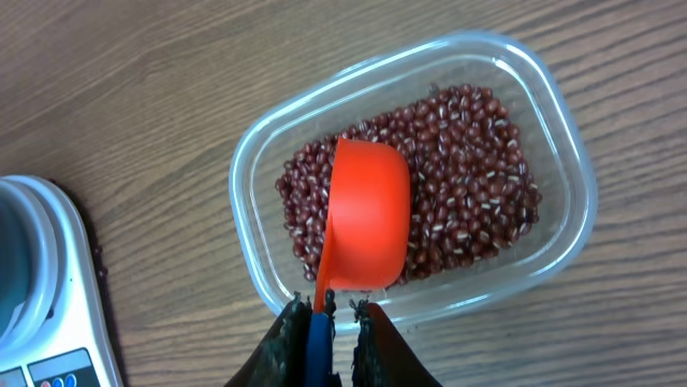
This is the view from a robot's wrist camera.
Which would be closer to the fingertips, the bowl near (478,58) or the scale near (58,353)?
bowl
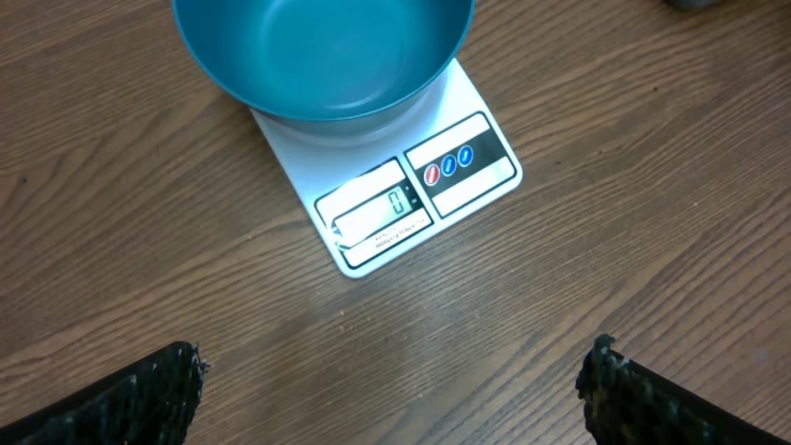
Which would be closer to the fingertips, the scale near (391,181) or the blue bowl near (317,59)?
scale
